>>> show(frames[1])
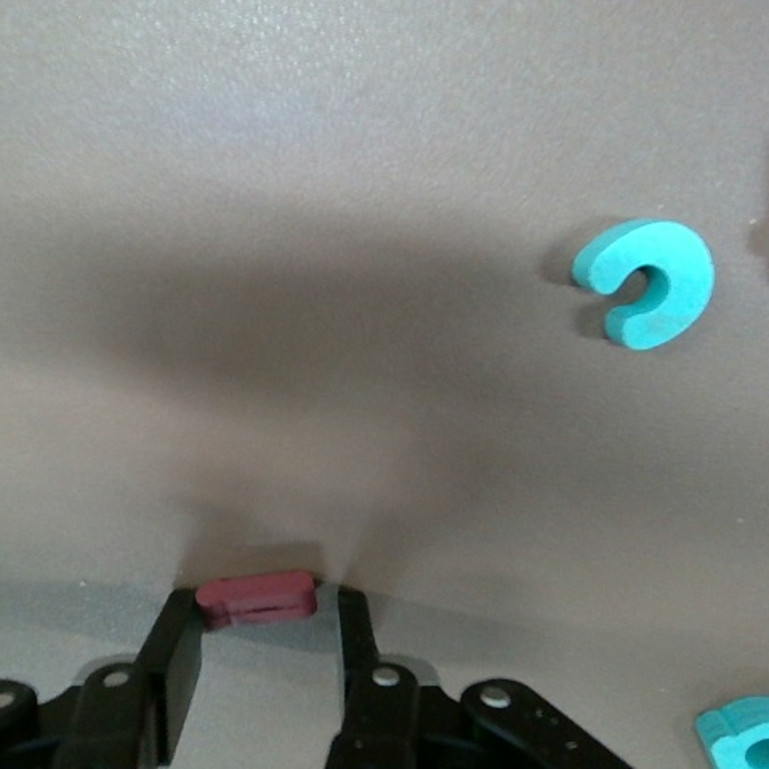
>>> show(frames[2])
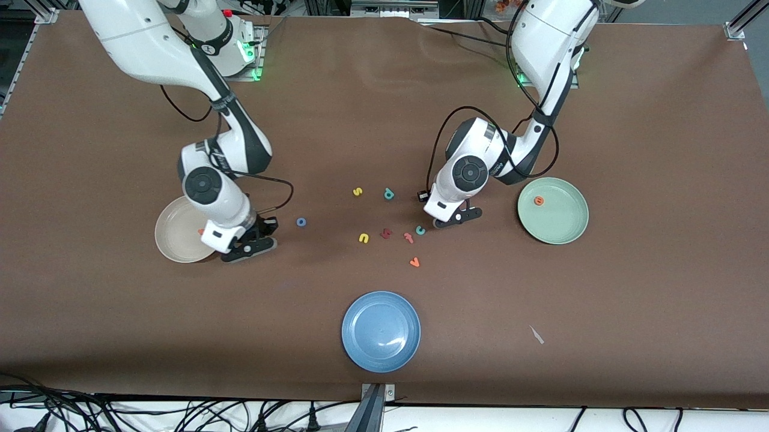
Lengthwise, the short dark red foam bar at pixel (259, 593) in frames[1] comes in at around twenty-eight millimetres.
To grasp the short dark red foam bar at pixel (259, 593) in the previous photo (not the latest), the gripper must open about eleven millimetres.
